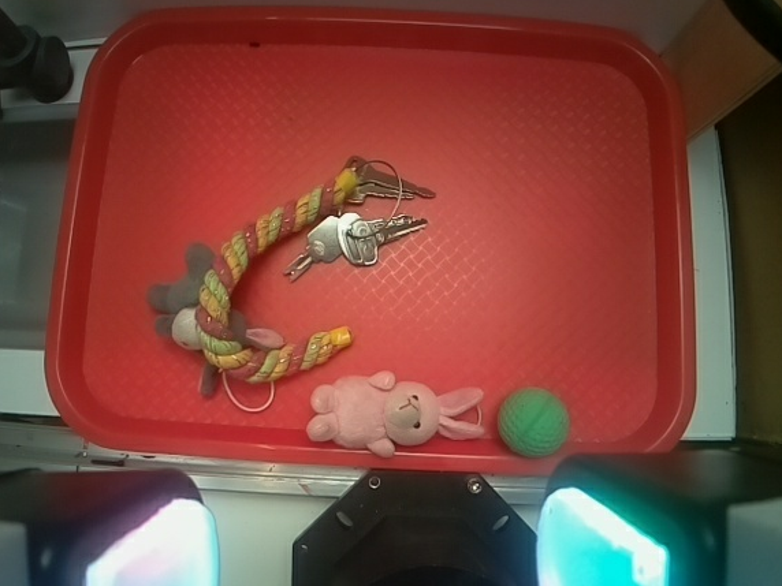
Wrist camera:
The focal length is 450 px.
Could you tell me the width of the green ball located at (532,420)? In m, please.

0.041 m

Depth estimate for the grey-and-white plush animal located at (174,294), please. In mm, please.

266 mm

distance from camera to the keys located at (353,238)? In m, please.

0.294 m

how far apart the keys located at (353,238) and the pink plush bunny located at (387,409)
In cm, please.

11.2 cm

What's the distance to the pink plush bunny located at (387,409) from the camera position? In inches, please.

10.5 in

